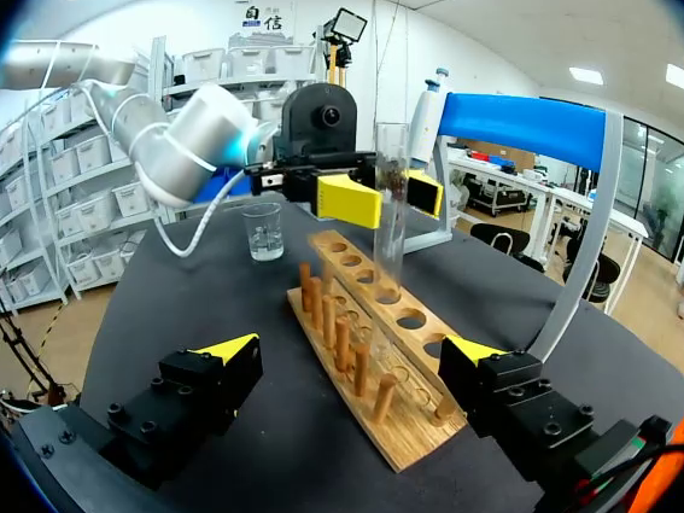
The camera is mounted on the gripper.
What's the z-distance of the surface at column 424, row 378 from the camera? About 197 mm.
Please tell me the depth of the surface at column 362, row 46 as seen from the camera. About 1925 mm.
The surface at column 527, row 363 or the surface at column 494, row 68: which one is farther away from the camera? The surface at column 494, row 68.
camera to the surface at column 416, row 155 distance pls About 312 mm.
